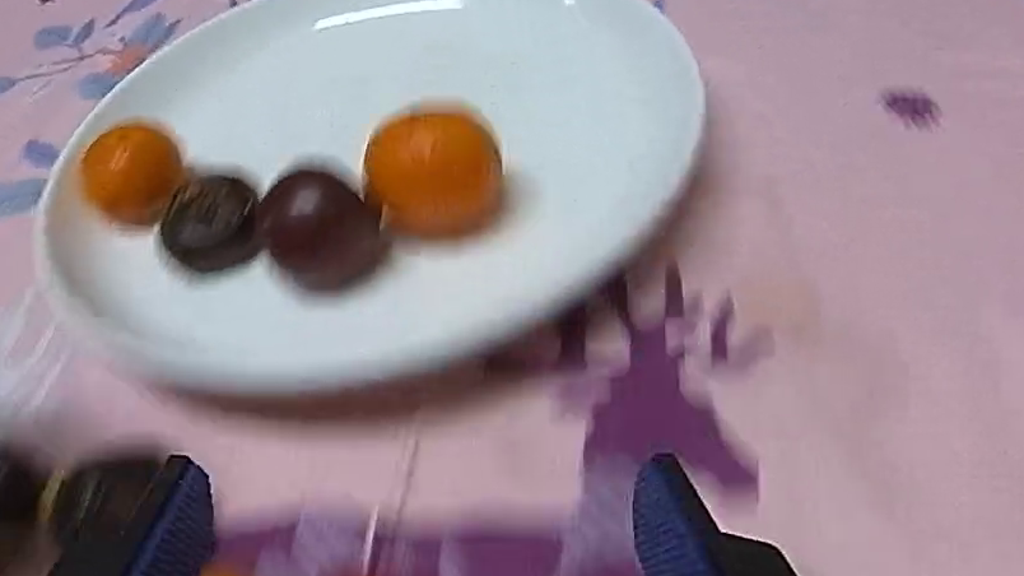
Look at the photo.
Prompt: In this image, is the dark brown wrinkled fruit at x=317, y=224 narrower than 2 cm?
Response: no

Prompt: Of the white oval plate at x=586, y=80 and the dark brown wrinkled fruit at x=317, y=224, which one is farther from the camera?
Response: That would be the white oval plate.

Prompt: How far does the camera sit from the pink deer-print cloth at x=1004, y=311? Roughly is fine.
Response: That's 20 cm.

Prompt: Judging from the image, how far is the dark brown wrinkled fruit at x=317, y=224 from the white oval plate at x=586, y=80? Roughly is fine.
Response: I'd say 14 cm.

